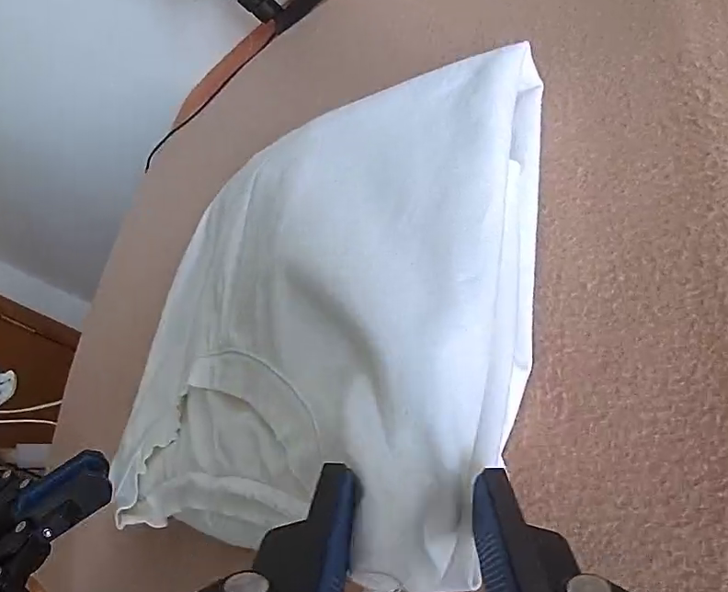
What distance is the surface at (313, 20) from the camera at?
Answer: 0.435 m.
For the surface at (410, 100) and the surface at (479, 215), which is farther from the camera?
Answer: The surface at (410, 100).
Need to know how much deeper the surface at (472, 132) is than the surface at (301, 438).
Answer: 0.024 m.
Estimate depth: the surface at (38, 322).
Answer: 1.590 m.
